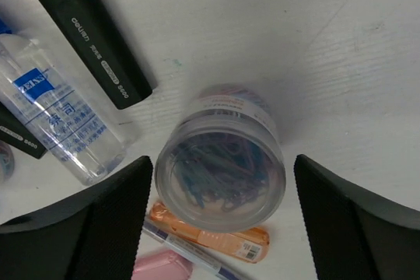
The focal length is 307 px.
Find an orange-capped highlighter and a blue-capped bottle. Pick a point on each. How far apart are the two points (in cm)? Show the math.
Orange-capped highlighter: at (80, 14), depth ≈ 14.8 cm
Blue-capped bottle: at (49, 115), depth ≈ 15.9 cm
Offset in the image plane ≈ 5.4 cm
Depth offset = 15.9 − 14.8 = 1.1 cm
Total distance = √(offset in the image plane² + depth offset²) = √(5.4² + 1.1²) = 5.5 cm
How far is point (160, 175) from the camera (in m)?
0.142
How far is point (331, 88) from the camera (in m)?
0.169
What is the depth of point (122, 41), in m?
0.160
